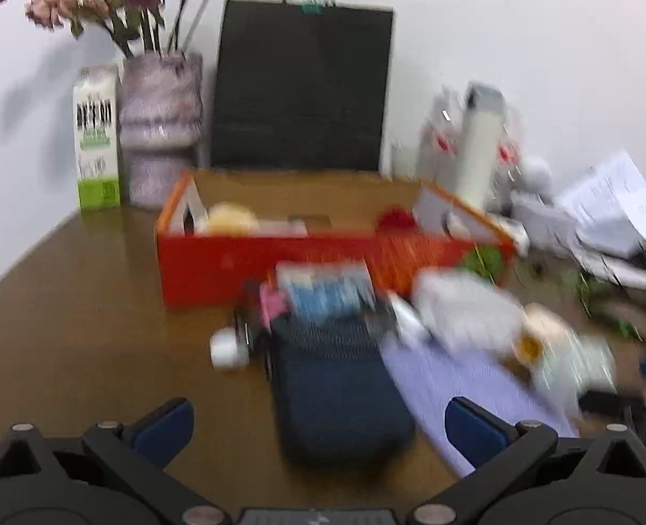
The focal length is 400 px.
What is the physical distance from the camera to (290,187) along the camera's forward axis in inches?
20.48

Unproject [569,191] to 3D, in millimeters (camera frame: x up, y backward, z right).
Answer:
(166, -724, 525)

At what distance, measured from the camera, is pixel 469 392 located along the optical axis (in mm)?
246

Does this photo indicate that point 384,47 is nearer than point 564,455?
No

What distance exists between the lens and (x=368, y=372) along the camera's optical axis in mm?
229

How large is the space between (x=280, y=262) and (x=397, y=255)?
0.099 metres

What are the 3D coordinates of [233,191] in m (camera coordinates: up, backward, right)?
(0.095, -0.507, -0.116)

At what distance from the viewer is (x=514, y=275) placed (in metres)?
0.454

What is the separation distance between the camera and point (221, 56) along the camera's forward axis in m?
0.502

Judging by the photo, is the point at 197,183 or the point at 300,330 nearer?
the point at 300,330

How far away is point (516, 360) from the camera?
0.292 m

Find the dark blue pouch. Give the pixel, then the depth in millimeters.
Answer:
(340, 399), 206 millimeters

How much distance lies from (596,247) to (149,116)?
2.657 ft

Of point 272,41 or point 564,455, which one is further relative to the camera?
point 272,41

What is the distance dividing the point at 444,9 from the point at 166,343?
69.7 centimetres

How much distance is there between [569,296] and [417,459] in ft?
1.115

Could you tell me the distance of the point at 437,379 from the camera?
0.255m

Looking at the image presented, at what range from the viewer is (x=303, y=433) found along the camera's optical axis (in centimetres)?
18.5
